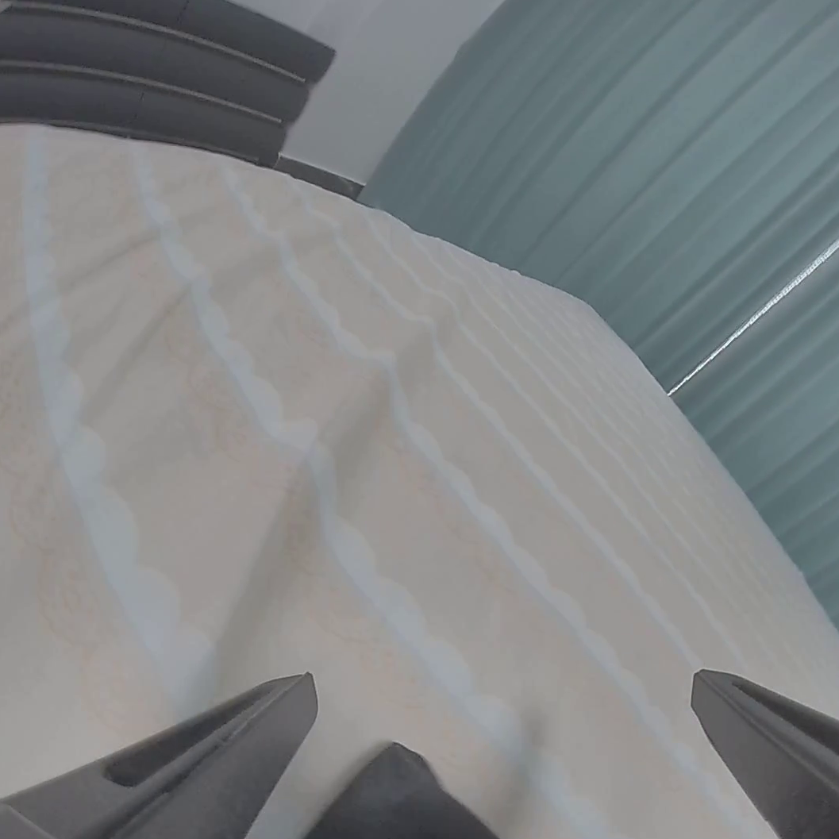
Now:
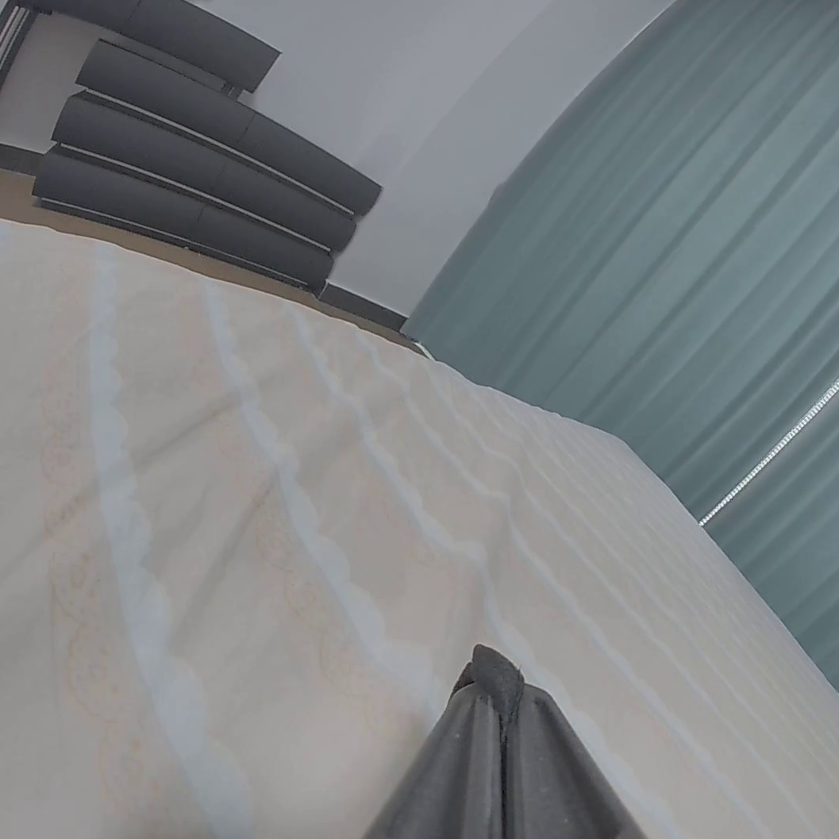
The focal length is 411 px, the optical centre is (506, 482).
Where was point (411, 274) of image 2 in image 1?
[368, 138]
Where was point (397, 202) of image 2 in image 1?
[352, 65]
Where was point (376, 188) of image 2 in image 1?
[329, 52]
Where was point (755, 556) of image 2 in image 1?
[726, 425]
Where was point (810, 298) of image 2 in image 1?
[798, 169]
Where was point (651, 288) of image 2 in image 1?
[628, 149]
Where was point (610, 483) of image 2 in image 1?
[566, 334]
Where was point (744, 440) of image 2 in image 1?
[720, 309]
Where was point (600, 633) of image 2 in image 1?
[524, 448]
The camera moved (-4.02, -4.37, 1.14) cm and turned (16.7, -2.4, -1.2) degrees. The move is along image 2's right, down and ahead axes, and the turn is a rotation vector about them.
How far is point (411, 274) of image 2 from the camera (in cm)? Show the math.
In image 1: (368, 138)
Lens distortion: too large to triangulate
Depth by eye ≈ 185.3 cm
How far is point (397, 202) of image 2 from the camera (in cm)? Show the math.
In image 1: (352, 65)
Lens distortion: too large to triangulate
Depth by eye ≈ 152.5 cm
